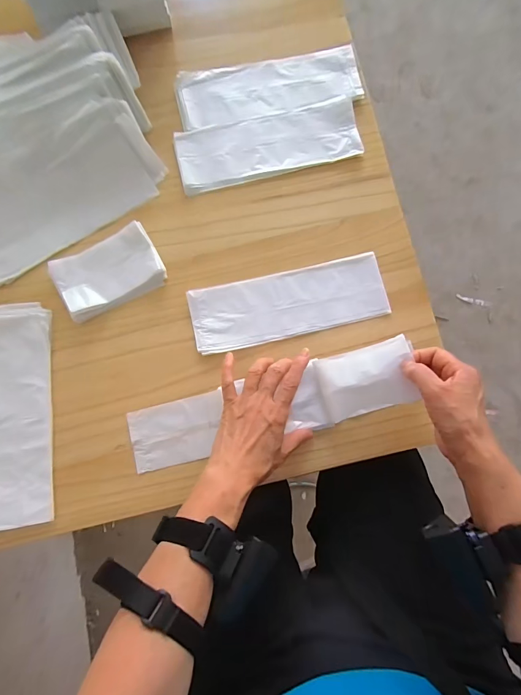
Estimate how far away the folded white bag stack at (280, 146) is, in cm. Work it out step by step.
Edges: (178, 167), (357, 127)
True size ~ 25.1 cm
Apparent size = sqrt((357 - 178)**2 + (167 - 127)**2) = 183 px
Focal length ~ 360 px
Depth = focal length * true size / apparent size = 360 * 25.1 / 183 = 49.4 cm
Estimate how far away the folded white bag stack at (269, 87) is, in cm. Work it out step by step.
Edges: (177, 103), (358, 72)
True size ~ 25.6 cm
Apparent size = sqrt((358 - 177)**2 + (103 - 72)**2) = 184 px
Depth = focal length * true size / apparent size = 360 * 25.6 / 184 = 50.1 cm
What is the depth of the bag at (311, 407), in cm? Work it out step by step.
Edges: (128, 433), (412, 354)
True size ~ 34.5 cm
Apparent size = sqrt((412 - 128)**2 + (433 - 354)**2) = 295 px
Depth = focal length * true size / apparent size = 360 * 34.5 / 295 = 42.1 cm
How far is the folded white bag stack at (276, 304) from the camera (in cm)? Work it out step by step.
Edges: (192, 325), (384, 284)
True size ~ 25.3 cm
Apparent size = sqrt((384 - 192)**2 + (325 - 284)**2) = 196 px
Depth = focal length * true size / apparent size = 360 * 25.3 / 196 = 46.5 cm
